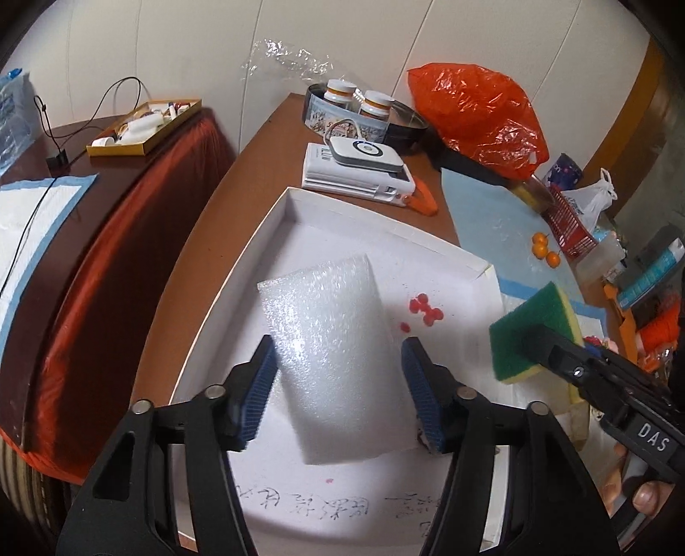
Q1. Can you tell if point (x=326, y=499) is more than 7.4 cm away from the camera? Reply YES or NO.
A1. YES

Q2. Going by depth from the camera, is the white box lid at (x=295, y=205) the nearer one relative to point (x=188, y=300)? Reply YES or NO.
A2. NO

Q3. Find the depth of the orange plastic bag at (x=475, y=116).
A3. 38 cm

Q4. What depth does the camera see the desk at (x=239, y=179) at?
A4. 30 cm

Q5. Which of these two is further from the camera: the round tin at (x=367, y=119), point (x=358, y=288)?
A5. the round tin at (x=367, y=119)

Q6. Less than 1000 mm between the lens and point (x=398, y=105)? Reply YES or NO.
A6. YES

